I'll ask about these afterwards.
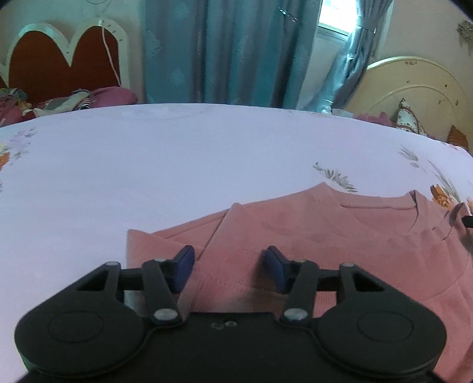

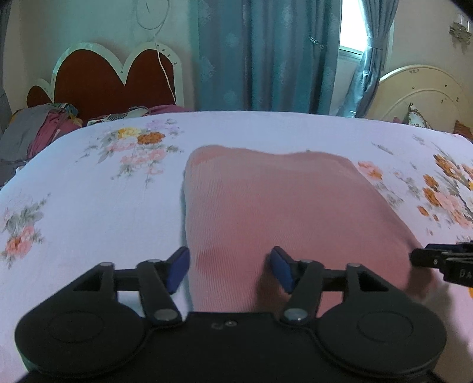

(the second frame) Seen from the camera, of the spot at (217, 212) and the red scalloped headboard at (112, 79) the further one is the red scalloped headboard at (112, 79).
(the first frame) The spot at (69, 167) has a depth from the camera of 22.5 centimeters.
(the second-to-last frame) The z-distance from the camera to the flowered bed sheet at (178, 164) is 24.3 centimeters.
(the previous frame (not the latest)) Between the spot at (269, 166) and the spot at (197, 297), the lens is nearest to the spot at (197, 297).
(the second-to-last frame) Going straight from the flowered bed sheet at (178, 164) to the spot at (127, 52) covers 109.4 centimeters.
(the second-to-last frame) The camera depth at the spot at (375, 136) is 35.3 centimeters.
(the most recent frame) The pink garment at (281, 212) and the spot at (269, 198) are 1.9 centimeters apart.
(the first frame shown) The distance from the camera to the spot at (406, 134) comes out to 40.5 centimeters.
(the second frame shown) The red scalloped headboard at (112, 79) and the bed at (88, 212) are 131.4 centimeters apart.
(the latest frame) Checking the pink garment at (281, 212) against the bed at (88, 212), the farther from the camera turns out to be the bed.
